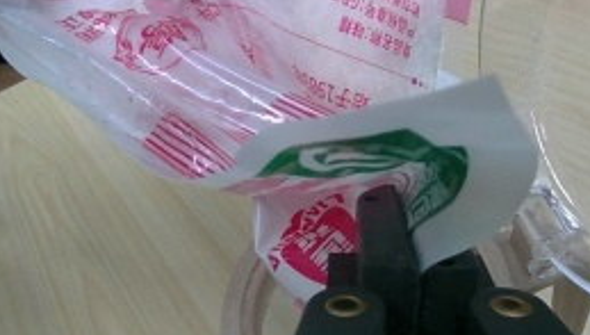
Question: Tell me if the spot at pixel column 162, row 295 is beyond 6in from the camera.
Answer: yep

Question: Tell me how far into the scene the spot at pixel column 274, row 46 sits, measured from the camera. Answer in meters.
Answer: 0.142m

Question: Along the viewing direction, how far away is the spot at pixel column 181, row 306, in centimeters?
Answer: 25.4cm

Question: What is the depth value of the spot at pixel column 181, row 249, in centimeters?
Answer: 27.8cm

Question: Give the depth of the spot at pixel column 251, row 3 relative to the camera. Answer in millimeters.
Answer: 142mm

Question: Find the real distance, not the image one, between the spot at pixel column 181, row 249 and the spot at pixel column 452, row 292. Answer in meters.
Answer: 0.222m

